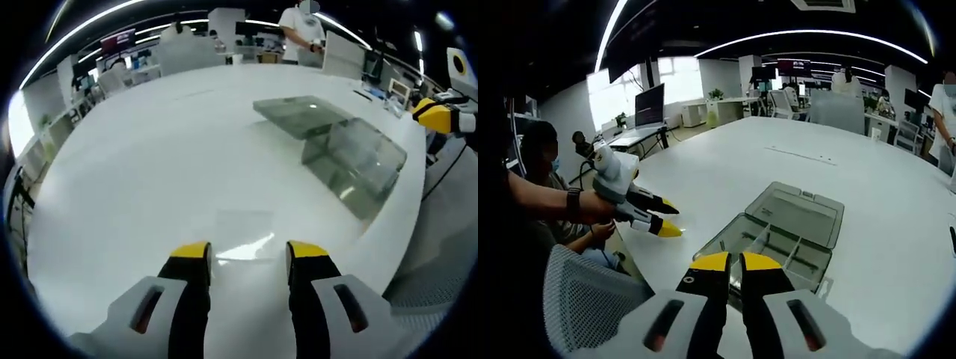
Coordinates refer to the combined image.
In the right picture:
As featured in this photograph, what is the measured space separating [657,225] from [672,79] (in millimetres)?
5328

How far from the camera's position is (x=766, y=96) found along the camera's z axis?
3.809 m

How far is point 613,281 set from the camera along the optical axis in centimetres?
14.4

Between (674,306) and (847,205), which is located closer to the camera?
(674,306)

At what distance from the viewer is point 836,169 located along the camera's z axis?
1.386 ft

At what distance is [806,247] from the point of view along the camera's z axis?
0.197m

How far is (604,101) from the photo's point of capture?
9.052ft

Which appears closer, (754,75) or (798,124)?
(798,124)

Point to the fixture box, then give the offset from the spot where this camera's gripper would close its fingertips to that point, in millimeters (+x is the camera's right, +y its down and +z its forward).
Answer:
[777, 239], offset (65, 35, 105)

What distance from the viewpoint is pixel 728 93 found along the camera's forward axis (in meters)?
5.645

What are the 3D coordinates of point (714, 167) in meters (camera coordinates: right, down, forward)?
(-0.049, -0.051, 0.519)

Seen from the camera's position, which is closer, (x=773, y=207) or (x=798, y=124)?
(x=773, y=207)

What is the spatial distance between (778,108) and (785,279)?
8.512ft

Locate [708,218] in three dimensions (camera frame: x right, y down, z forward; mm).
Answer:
(-44, 75, 322)

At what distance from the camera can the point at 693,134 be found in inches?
149.97

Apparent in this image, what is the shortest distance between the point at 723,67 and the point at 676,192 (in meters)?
6.530

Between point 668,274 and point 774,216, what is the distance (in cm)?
20.7

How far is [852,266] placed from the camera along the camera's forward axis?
6.78 inches
